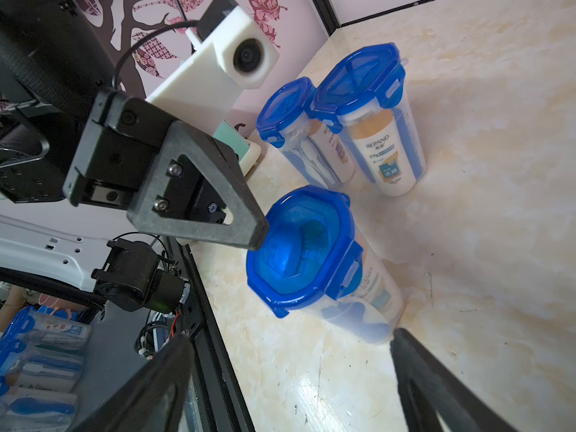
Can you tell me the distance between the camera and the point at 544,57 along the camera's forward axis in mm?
284

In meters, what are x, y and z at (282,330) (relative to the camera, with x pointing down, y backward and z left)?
(0.136, -0.315, 0.007)

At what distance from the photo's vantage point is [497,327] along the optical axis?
19.7 cm

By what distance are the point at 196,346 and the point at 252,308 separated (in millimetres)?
120

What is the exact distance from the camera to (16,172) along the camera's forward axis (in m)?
0.199

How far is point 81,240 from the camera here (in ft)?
1.199

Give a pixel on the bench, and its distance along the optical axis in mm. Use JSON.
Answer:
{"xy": [514, 224], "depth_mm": 223}

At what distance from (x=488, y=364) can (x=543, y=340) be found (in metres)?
0.040

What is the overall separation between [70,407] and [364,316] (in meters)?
0.647

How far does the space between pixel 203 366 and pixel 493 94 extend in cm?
52.5

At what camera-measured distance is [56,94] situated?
15.8 centimetres

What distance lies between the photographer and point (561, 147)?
0.754 feet

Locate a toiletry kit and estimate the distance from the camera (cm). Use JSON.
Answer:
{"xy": [381, 157], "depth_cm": 25.7}

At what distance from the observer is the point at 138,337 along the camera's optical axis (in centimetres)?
47.4

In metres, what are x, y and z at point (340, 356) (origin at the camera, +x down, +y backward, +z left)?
(0.137, -0.258, -0.055)

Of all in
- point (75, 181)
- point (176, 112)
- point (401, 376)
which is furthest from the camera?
point (176, 112)

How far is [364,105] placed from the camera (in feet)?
0.688

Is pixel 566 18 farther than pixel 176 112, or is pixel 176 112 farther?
pixel 566 18

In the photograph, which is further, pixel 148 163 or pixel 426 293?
pixel 426 293
